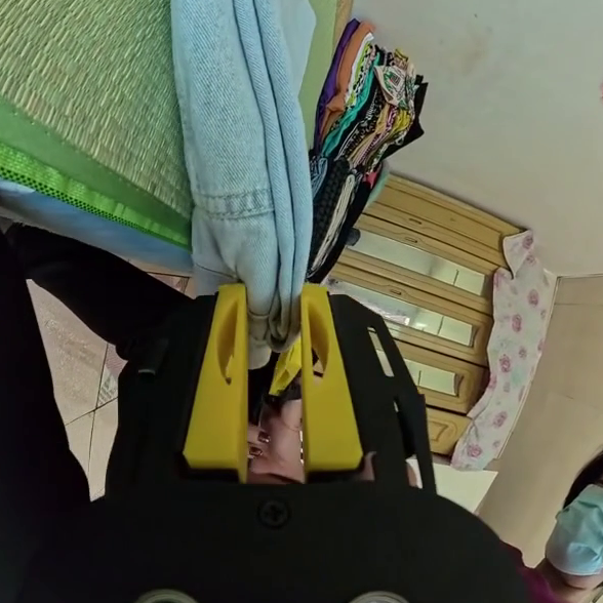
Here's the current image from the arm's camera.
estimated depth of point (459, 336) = 8 feet
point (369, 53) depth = 3 feet
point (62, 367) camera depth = 3 feet
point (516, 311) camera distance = 7 feet
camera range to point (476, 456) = 7 feet
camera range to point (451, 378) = 8 feet
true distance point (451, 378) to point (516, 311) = 3 feet
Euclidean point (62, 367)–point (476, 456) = 10 feet
